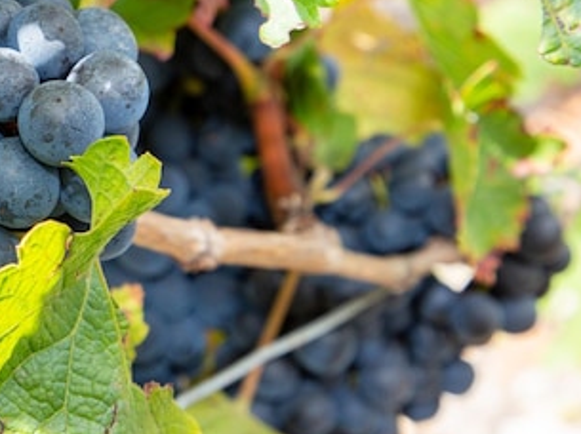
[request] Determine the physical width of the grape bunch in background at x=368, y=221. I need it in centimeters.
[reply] 9.7 cm
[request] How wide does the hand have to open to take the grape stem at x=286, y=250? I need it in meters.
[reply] 0.009 m
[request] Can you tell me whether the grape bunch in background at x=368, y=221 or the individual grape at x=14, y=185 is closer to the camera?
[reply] the individual grape
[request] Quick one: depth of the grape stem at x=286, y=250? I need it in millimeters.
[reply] 460 mm
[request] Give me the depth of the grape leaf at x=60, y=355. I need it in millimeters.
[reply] 304 mm
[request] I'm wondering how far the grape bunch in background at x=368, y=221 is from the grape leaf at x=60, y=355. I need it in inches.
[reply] 8.8 in
